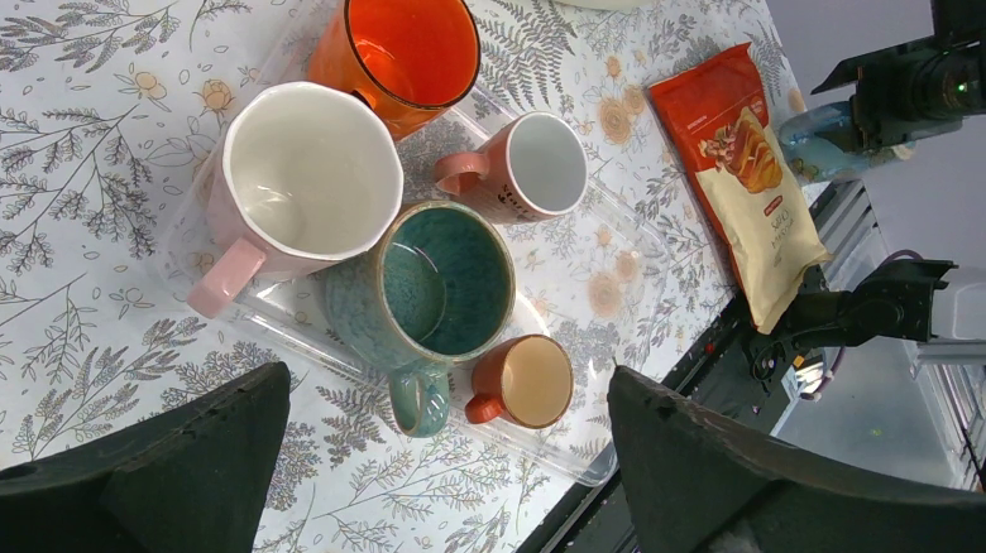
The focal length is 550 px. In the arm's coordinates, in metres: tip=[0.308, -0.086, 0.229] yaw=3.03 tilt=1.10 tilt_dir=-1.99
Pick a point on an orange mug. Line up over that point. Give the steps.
Orange mug: at (522, 373)
Spot straight below the gripper: (269, 383)
Gap right in the image ~ 0.154 m
Gap up in the image ~ 0.007 m
Image right, in the arm's axes = (cos(yaw), sin(yaw)) = (cos(3.03), sin(3.03)) = (-0.994, 0.111)
Image up, in the arm's axes = (-sin(yaw), cos(yaw)) = (-0.111, -0.994)
Move = gap right * image right + gap up * image up = 0.154 * (-0.994, 0.111) + 0.007 * (-0.111, -0.994) = (-0.154, 0.010) m
Goal = tip + move = (0.308, -0.086) + (-0.154, 0.010) = (0.154, -0.076) m
Distance to move = sqrt((-0.154)**2 + 0.010**2) = 0.154 m
Lined up to begin with (within 0.02 m)? 0.154 >= 0.02, so no
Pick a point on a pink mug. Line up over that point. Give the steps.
Pink mug: at (507, 167)
Spot straight below the gripper: (269, 383)
Gap right in the image ~ 0.114 m
Gap up in the image ~ 0.131 m
Image right, in the arm's axes = (cos(yaw), sin(yaw)) = (cos(3.03), sin(3.03)) = (-0.994, 0.111)
Image up, in the arm's axes = (-sin(yaw), cos(yaw)) = (-0.111, -0.994)
Move = gap right * image right + gap up * image up = 0.114 * (-0.994, 0.111) + 0.131 * (-0.111, -0.994) = (-0.128, -0.118) m
Goal = tip + move = (0.308, -0.086) + (-0.128, -0.118) = (0.180, -0.204) m
Distance to move = sqrt((-0.128)**2 + (-0.118)**2) = 0.174 m
Lined up to begin with (within 0.02 m)? 0.174 >= 0.02, so no
